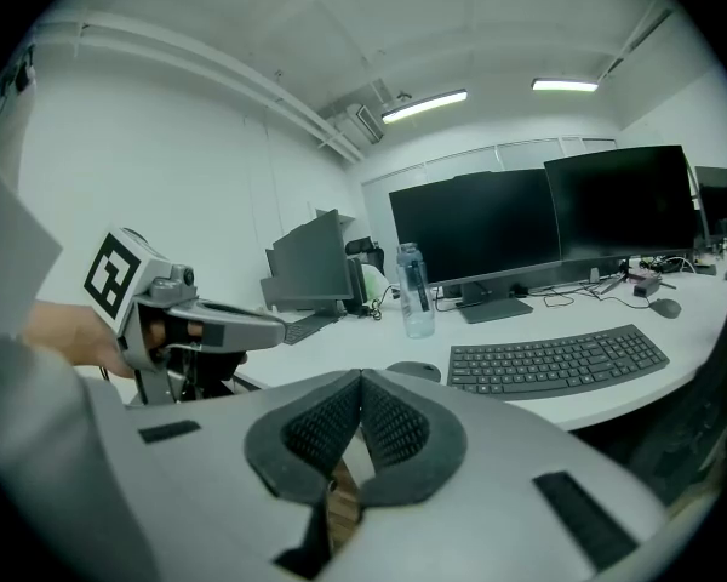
(1) What is the direct line distance between the surface at (x=307, y=115) and the surface at (x=212, y=313)?
Solution: About 8.6 ft.
(2) What is the direct line distance between the surface at (x=344, y=130) and the surface at (x=242, y=189)?
Solution: About 6.4 ft.
(3) What is the direct line distance between the surface at (x=467, y=129) and the surface at (x=430, y=367)?
Solution: About 11.6 ft.
(4) Who is nearer to the camera, the surface at (x=232, y=159) or the surface at (x=344, y=130)?
Solution: The surface at (x=232, y=159).
